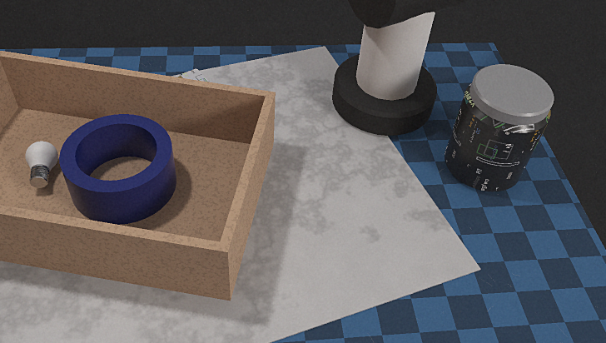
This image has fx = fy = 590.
> How long would a straight line from the jar at <498, 126> to the point at <56, 133> be? A rough figure will do.
The estimated distance from the point at <56, 133> to the jar at <498, 126> is 46 cm.
> Find the depth of the bulb at <41, 162>. A rough figure will do.
In camera coordinates, the bulb at <41, 162> has a depth of 58 cm.
> Compare the point at <92, 110> with the jar at <498, 126>: which one is closer to the camera?
Weighing the point at <92, 110> against the jar at <498, 126> for camera distance, the nearer is the jar at <498, 126>.
> Estimate the camera's range to the point at <374, 127>. A rough figure will do.
Relative to the camera, the point at <374, 127> sits at a depth of 67 cm.
> What's the depth of the point at <462, 109> in this frame? A rough figure will do.
The camera sees the point at <462, 109> at a depth of 60 cm.
